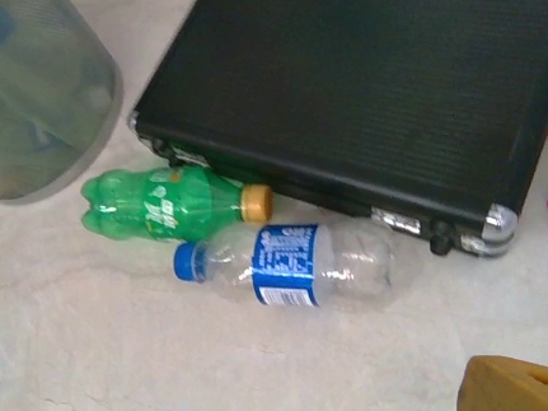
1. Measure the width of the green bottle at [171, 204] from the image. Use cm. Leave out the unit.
5.6
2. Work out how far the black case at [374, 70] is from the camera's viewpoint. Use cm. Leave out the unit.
35.0
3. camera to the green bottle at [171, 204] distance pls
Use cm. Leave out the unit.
38.0
